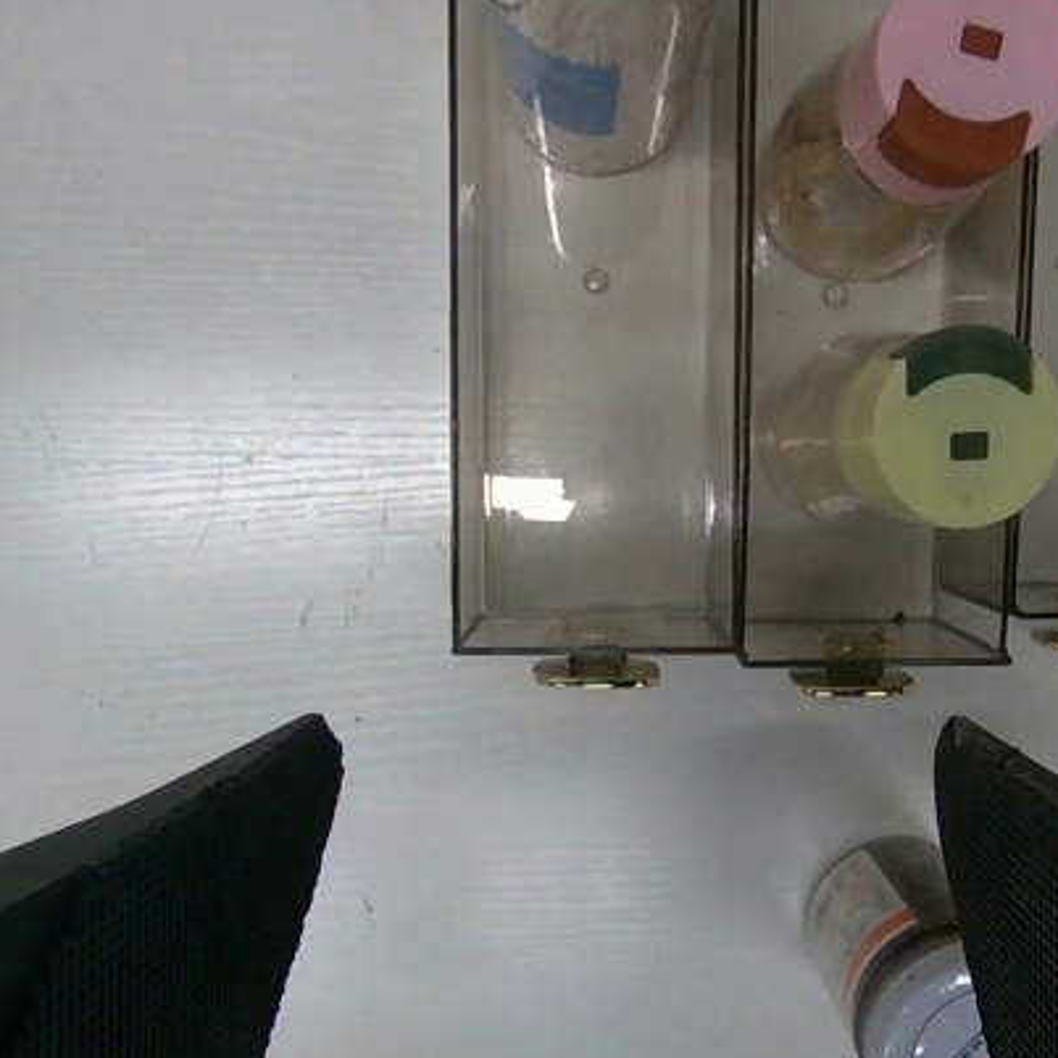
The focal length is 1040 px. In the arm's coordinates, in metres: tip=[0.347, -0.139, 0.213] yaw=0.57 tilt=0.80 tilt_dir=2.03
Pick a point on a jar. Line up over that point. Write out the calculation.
Jar: at (896, 138)
Where the gripper would land: (589, 609)
Offset right in the image ≈ 0.066 m
Offset up in the image ≈ 0.117 m
Image right, in the arm's axes = (cos(yaw), sin(yaw)) = (cos(0.57), sin(0.57)) = (0.842, 0.540)
Image up, in the arm's axes = (-sin(yaw), cos(yaw)) = (-0.540, 0.842)
Move = offset right · image right + offset up · image up = 0.066 · (0.842, 0.540) + 0.117 · (-0.540, 0.842) = (-0.008, 0.134) m
Target = tip + move = (0.347, -0.139) + (-0.008, 0.134) = (0.339, -0.005) m
Distance to move = √((-0.008)² + 0.134²) = 0.134 m
Lined up already (within 0.02 m)? 0.134 ≥ 0.02, so no
